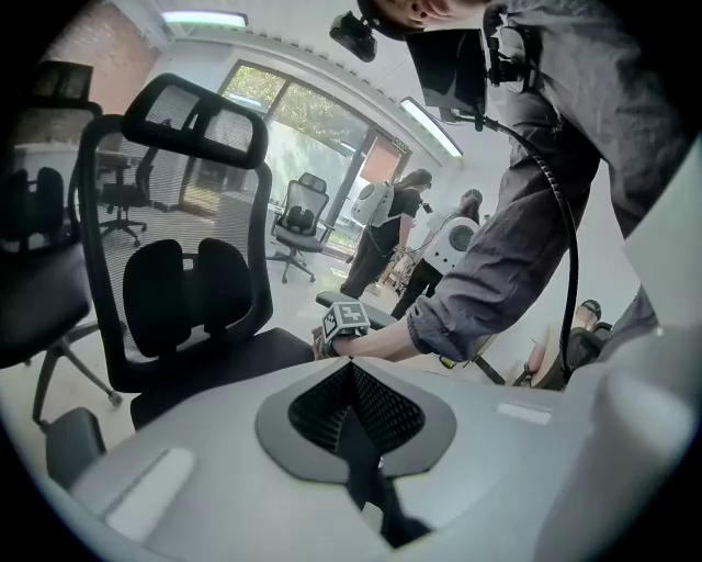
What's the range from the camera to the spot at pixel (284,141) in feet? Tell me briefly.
From the viewpoint of this photo, the spot at pixel (284,141) is 6.8 feet away.
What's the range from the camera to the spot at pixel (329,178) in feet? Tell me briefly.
From the viewpoint of this photo, the spot at pixel (329,178) is 8.4 feet away.
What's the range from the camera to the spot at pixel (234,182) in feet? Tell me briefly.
From the viewpoint of this photo, the spot at pixel (234,182) is 1.2 feet away.
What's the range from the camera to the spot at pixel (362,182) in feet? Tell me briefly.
From the viewpoint of this photo, the spot at pixel (362,182) is 9.1 feet away.
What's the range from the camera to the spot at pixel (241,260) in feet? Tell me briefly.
From the viewpoint of this photo, the spot at pixel (241,260) is 1.3 feet away.
